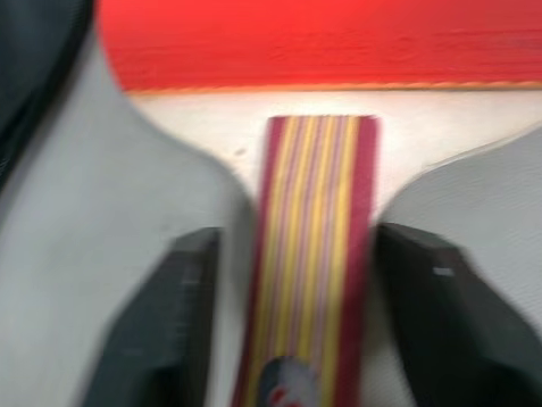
How much farther into the scene does point (84, 177) lie than point (430, 30)?
[A] 0.042 m
[B] 0.027 m
[C] 0.064 m
[D] 0.098 m
[B] 0.027 m
need distance point (84, 177) to point (232, 150)
[A] 0.148 m
[B] 0.030 m
[C] 0.087 m
[D] 0.051 m
[D] 0.051 m
Tell me how far into the scene point (60, 289) sits, measured from the camera.
[A] 0.058 m
[B] 0.121 m
[B] 0.121 m
distance from camera to point (503, 327)?
[A] 0.031 m
[B] 0.021 m
[C] 0.068 m
[D] 0.046 m
[C] 0.068 m
I'm wondering how far point (167, 30) is from point (167, 18).
0.003 m
